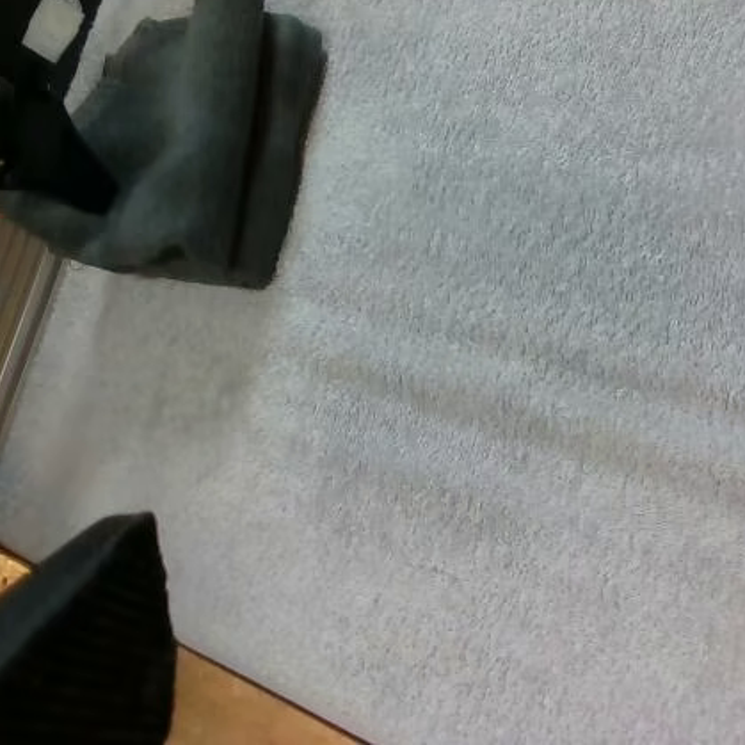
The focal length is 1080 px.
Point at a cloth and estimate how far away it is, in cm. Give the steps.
Location: (194, 118)
Opposite edges: (107, 267), (308, 27)
Size in pixels = sqrt((308 - 107)^2 + (267 - 27)^2) = 313 px
Actual size: about 17.2 cm
Depth = focal length * actual size / size in pixels = 1080 * 17.2 / 313 = 59.3 cm
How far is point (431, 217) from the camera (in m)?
0.514
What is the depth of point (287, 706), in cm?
48.2
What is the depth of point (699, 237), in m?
0.424
